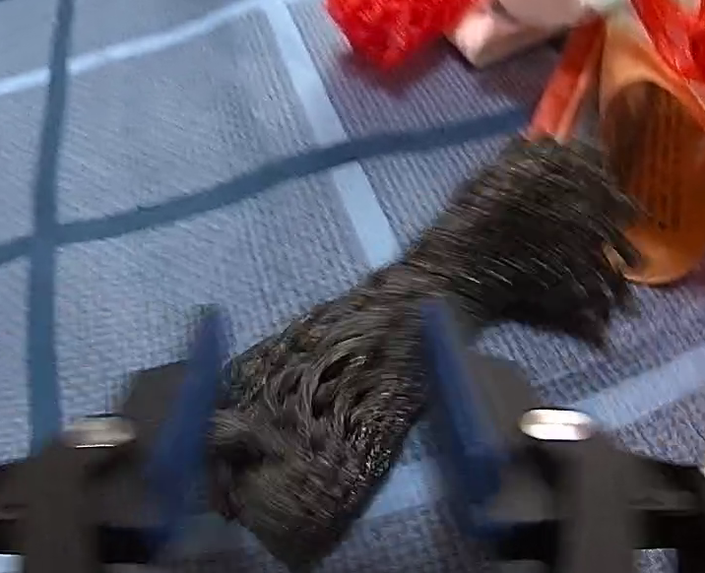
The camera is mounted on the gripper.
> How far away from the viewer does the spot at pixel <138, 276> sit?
17.5 centimetres.
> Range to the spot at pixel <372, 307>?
12.5 centimetres.
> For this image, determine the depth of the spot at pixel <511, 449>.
7.9 centimetres.
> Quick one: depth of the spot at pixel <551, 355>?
14.9 centimetres.
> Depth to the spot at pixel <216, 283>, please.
17.2 centimetres.
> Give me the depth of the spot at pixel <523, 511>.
7.2 centimetres.
